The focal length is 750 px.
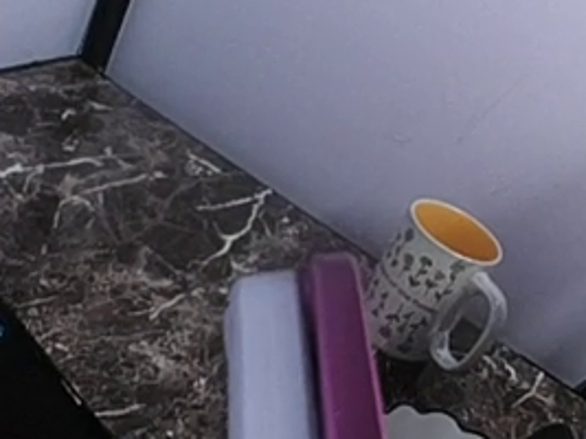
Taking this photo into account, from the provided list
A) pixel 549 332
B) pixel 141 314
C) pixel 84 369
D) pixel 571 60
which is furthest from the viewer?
pixel 549 332

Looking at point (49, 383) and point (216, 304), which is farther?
point (216, 304)

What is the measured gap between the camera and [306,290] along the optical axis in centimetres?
11.6

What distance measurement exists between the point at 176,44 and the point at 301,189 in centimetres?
23.9

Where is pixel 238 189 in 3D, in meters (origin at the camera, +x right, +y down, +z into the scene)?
(-0.057, -0.030, 0.776)

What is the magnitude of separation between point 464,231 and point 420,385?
13.9 cm

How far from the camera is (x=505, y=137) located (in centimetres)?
75.3

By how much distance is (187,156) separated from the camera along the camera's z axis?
0.793 m

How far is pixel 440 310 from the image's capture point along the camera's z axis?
24.08 inches

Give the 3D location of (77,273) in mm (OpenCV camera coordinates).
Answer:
(-166, 42, 565)

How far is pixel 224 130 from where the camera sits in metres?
0.907

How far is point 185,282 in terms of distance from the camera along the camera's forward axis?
614 millimetres

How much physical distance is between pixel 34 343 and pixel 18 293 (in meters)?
0.094

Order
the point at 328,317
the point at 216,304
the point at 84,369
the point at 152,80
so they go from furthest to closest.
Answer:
the point at 152,80 → the point at 216,304 → the point at 84,369 → the point at 328,317

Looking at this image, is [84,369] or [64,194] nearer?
[84,369]

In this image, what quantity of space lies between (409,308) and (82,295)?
0.264m

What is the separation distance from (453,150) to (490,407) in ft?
0.912

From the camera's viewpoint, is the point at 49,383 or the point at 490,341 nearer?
the point at 49,383

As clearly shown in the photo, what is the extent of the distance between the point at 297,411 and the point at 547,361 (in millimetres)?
771

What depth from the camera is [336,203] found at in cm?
86.4

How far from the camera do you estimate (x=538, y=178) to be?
0.749m

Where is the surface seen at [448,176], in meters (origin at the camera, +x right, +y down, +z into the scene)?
(0.167, -0.045, 0.794)

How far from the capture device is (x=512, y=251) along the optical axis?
78.3 cm
